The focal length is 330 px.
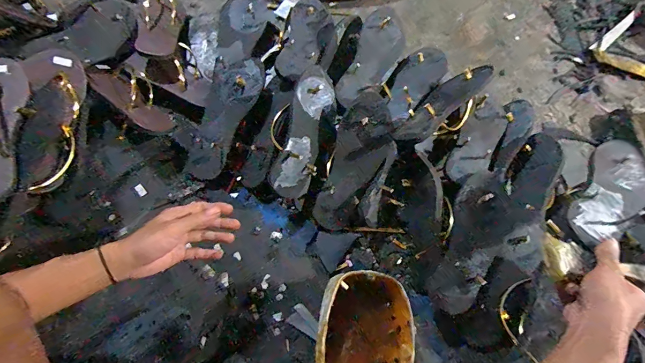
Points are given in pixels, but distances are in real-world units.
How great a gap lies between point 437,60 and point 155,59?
585 mm

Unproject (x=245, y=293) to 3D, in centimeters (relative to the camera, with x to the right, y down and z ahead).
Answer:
(-13.2, 19.1, 57.5)

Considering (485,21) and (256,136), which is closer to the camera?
(256,136)

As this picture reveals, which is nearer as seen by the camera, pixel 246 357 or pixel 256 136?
pixel 246 357

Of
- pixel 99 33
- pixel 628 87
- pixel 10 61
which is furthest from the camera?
pixel 628 87

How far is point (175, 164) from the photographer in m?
0.638

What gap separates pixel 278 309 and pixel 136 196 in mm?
330

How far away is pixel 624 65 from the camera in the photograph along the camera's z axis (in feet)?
2.617

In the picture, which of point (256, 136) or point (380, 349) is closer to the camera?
point (380, 349)

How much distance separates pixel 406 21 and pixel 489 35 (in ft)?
0.678

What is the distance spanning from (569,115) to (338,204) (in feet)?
1.882

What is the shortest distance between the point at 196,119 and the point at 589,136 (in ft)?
2.734

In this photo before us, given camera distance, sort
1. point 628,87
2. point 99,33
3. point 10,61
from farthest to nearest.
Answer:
point 628,87 > point 99,33 > point 10,61

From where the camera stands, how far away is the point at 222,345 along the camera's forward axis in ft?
1.785

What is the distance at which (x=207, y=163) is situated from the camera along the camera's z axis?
0.645 metres

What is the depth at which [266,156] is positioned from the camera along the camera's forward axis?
2.092ft

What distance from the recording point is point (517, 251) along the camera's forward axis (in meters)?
0.567

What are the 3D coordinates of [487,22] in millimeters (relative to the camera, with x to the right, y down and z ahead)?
(402, -386, 813)

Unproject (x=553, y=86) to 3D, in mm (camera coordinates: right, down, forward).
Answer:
(529, -217, 770)

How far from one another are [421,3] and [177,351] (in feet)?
2.884

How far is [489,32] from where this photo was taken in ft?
2.638

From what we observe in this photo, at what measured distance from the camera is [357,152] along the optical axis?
0.614m

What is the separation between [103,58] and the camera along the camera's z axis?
63.0 cm
